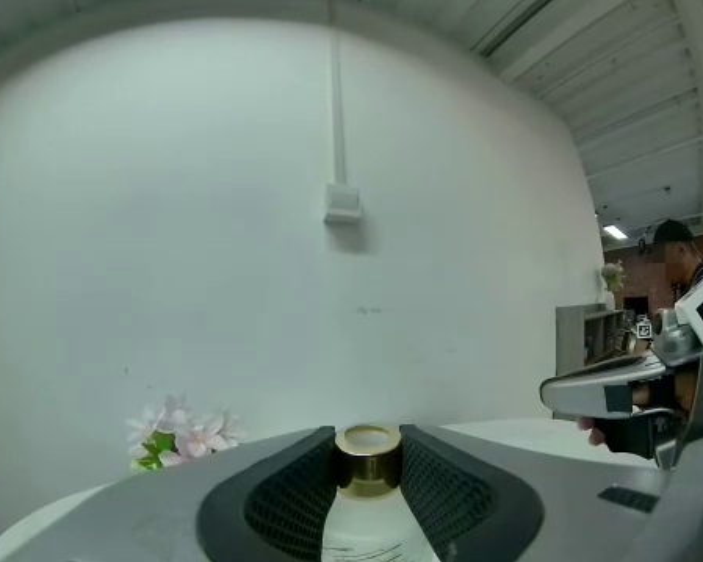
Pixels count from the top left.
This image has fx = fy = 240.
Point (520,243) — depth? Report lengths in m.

0.785 meters

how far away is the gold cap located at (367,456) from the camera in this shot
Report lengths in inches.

3.4 inches

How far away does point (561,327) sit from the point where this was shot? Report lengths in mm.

784 millimeters

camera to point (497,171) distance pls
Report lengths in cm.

80.5 centimeters

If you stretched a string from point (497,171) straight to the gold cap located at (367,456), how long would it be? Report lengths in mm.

1043 millimeters

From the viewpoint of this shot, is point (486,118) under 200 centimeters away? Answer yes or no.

yes

